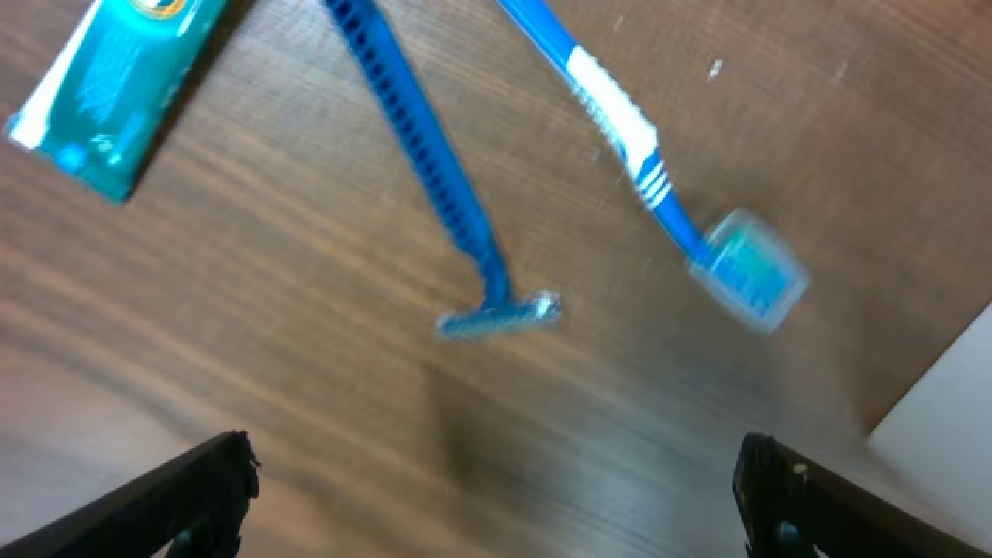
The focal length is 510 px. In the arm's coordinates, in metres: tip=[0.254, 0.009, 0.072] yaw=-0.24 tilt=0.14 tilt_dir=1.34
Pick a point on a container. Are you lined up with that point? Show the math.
Container: at (947, 406)
Spot straight below the gripper: (495, 304)
Gap right in the picture ≈ 0.170 m
Gap up in the picture ≈ -0.040 m
Picture right, in the arm's axes = (cos(yaw), sin(yaw)) = (cos(-0.24), sin(-0.24)) = (0.971, -0.238)
Picture up, in the arm's axes = (-sin(yaw), cos(yaw)) = (0.238, 0.971)
Move = gap right * picture right + gap up * picture up = 0.170 * (0.971, -0.238) + (-0.040) * (0.238, 0.971) = (0.156, -0.079) m
New position = tip + move = (0.254, 0.009) + (0.156, -0.079) = (0.410, -0.070) m
Length of the move = sqrt(0.156^2 + (-0.079)^2) = 0.175 m
Lined up (within 0.02 m)? 0.175 >= 0.02, so no
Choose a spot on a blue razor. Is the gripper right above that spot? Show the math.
Blue razor: at (442, 185)
Spot straight below the gripper: (495, 304)
Gap right in the picture ≈ -0.017 m
Gap up in the picture ≈ 0.041 m
Picture right, in the arm's axes = (cos(yaw), sin(yaw)) = (cos(-0.24), sin(-0.24)) = (0.971, -0.238)
Picture up, in the arm's axes = (-sin(yaw), cos(yaw)) = (0.238, 0.971)
Move = gap right * picture right + gap up * picture up = -0.017 * (0.971, -0.238) + 0.041 * (0.238, 0.971) = (-0.007, 0.044) m
New position = tip + move = (0.254, 0.009) + (-0.007, 0.044) = (0.247, 0.053) m
Length of the move = sqrt((-0.007)^2 + 0.044^2) = 0.045 m
Lined up (within 0.02 m)? 0.045 >= 0.02, so no
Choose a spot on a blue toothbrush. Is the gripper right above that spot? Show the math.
Blue toothbrush: at (653, 179)
Spot straight below the gripper: (495, 304)
Gap right in the picture ≈ 0.047 m
Gap up in the picture ≈ 0.044 m
Picture right, in the arm's axes = (cos(yaw), sin(yaw)) = (cos(-0.24), sin(-0.24)) = (0.971, -0.238)
Picture up, in the arm's axes = (-sin(yaw), cos(yaw)) = (0.238, 0.971)
Move = gap right * picture right + gap up * picture up = 0.047 * (0.971, -0.238) + 0.044 * (0.238, 0.971) = (0.056, 0.032) m
New position = tip + move = (0.254, 0.009) + (0.056, 0.032) = (0.310, 0.041) m
Length of the move = sqrt(0.056^2 + 0.032^2) = 0.064 m
Lined up (within 0.02 m)? 0.064 >= 0.02, so no
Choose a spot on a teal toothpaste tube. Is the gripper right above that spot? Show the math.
Teal toothpaste tube: at (115, 78)
Spot straight below the gripper: (495, 304)
Gap right in the picture ≈ -0.109 m
Gap up in the picture ≈ 0.071 m
Picture right, in the arm's axes = (cos(yaw), sin(yaw)) = (cos(-0.24), sin(-0.24)) = (0.971, -0.238)
Picture up, in the arm's axes = (-sin(yaw), cos(yaw)) = (0.238, 0.971)
Move = gap right * picture right + gap up * picture up = -0.109 * (0.971, -0.238) + 0.071 * (0.238, 0.971) = (-0.089, 0.095) m
New position = tip + move = (0.254, 0.009) + (-0.089, 0.095) = (0.165, 0.104) m
Length of the move = sqrt((-0.089)^2 + 0.095^2) = 0.130 m
Lined up (within 0.02 m)? 0.130 >= 0.02, so no
